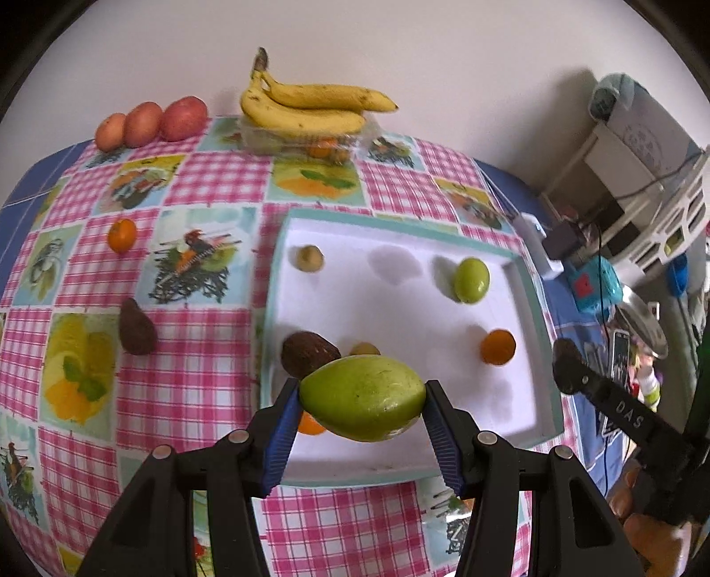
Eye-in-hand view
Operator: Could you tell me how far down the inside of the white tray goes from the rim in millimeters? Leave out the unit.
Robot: 22
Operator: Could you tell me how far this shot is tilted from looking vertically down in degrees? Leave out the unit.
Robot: 34
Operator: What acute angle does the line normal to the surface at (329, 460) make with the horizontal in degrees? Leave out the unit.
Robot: 88
